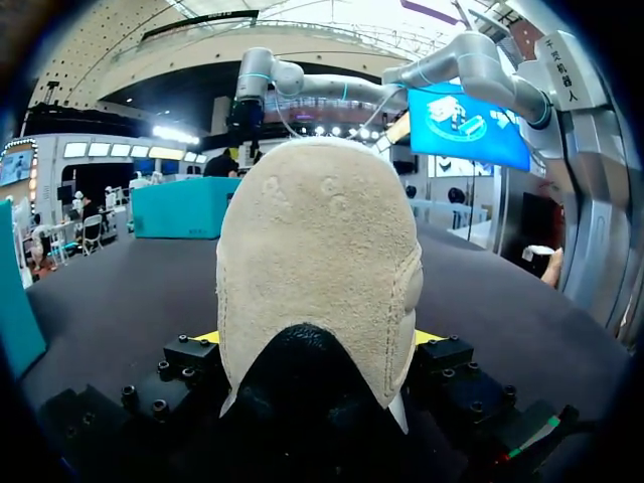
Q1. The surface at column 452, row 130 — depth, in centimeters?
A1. The camera is 119.3 cm from the surface at column 452, row 130.

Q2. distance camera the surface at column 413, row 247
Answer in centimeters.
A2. About 6.3 cm.

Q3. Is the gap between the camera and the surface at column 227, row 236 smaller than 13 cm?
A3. Yes.

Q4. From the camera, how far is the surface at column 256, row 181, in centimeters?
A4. Depth: 6.3 cm.

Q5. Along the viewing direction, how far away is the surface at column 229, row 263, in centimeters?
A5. Depth: 6.3 cm.

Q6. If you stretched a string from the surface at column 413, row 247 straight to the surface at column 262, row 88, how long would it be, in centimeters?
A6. Roughly 67.7 cm.

